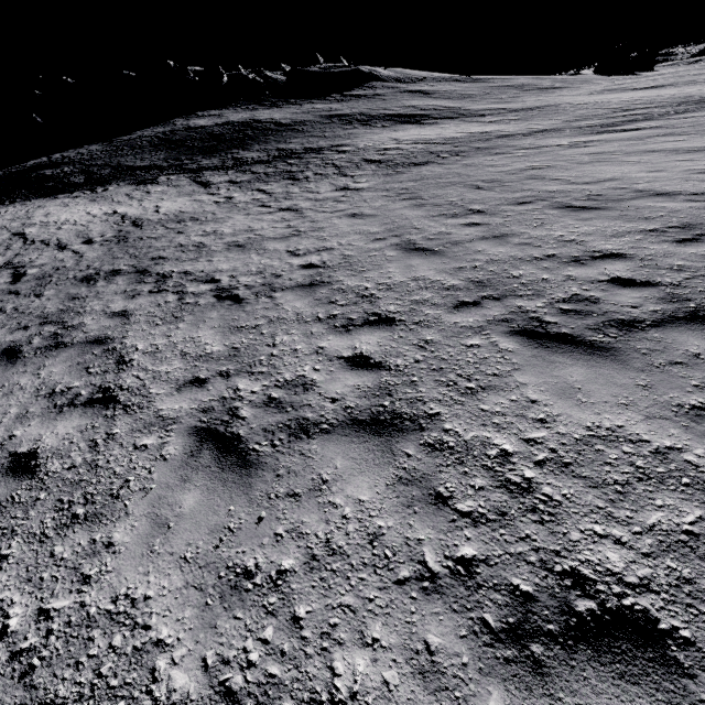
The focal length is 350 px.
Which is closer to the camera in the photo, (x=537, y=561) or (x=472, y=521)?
(x=537, y=561)

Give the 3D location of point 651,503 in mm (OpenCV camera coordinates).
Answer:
(2182, 1105, 2572)

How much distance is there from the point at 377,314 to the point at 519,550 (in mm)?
3801

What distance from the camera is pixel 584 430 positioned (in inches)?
126

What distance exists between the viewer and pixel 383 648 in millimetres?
2141

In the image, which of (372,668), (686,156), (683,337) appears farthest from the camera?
(686,156)

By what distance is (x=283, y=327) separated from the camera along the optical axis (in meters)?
5.76

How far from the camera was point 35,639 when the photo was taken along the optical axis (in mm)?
2502

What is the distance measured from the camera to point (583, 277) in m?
5.52

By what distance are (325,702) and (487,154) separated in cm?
2022

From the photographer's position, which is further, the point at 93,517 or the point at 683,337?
the point at 683,337

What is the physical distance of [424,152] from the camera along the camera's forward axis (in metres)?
19.7

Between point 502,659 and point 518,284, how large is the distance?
16.3 ft

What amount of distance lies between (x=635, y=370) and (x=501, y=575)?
2712 mm

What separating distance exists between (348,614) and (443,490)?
3.75 feet

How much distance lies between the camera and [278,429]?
152 inches

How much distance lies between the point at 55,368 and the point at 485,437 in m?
6.73

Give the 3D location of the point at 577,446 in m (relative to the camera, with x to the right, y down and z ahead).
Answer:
(1.96, 0.82, 3.06)

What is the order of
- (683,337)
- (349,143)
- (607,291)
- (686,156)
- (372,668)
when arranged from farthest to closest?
(349,143) > (686,156) > (607,291) > (683,337) > (372,668)

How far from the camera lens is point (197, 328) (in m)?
6.25

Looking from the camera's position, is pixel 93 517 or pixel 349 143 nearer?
pixel 93 517

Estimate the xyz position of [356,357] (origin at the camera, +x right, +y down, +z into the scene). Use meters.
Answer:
(0.05, 0.07, 4.73)

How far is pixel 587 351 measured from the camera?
406 cm
